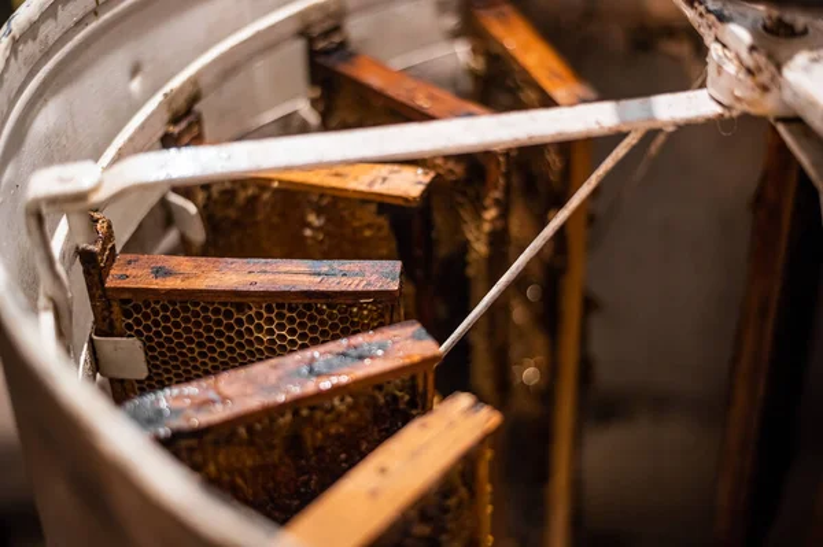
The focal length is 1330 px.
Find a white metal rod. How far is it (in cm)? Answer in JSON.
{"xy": [403, 144], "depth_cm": 76.7}
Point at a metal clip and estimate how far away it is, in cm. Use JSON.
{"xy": [121, 358], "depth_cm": 85.8}
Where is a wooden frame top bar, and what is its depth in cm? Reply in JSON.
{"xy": [287, 381], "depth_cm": 73.2}
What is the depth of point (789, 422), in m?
1.169
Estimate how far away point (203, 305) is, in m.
0.840
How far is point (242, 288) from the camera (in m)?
0.820
